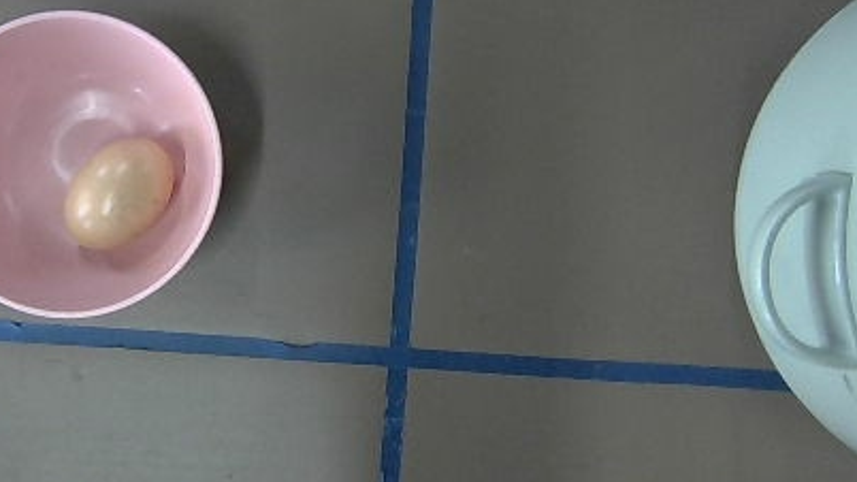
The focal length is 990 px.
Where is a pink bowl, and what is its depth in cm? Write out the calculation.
Location: (50, 86)
Edge pixels: (68, 11), (68, 316)
Apparent size = 316 − 11 = 305 px
Actual size ≈ 13.5 cm
Distance = focal length × actual size ÷ apparent size = 990 × 13.5 ÷ 305 = 43.8 cm
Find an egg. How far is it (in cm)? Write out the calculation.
Location: (120, 190)
Edge pixels: (74, 238), (163, 149)
Apparent size = √((163 − 74)² + (238 − 149)²) = 126 px
Actual size ≈ 5.8 cm
Distance = focal length × actual size ÷ apparent size = 990 × 5.8 ÷ 126 = 45.6 cm
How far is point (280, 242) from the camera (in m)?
0.49
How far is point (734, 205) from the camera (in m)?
0.49
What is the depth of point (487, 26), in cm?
48.6
